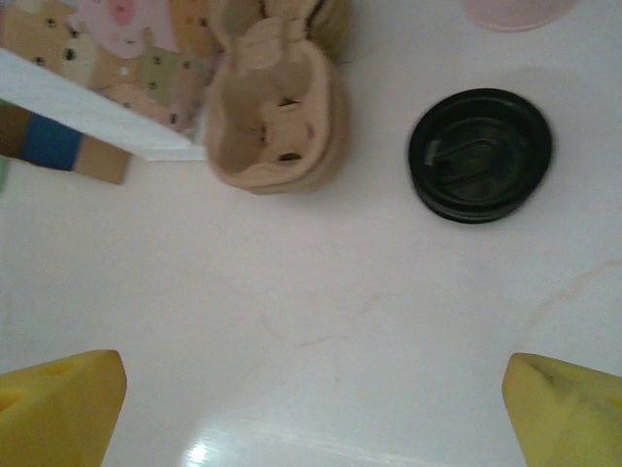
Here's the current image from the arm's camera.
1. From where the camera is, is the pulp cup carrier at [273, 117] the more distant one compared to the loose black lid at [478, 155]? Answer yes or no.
yes
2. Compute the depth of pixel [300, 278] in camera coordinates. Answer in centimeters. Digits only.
34.1
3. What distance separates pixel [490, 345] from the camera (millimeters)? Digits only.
275
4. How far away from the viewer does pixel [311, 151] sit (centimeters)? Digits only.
25.3
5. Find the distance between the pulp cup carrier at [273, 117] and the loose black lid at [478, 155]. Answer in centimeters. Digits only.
16.3
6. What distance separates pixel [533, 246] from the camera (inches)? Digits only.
10.7
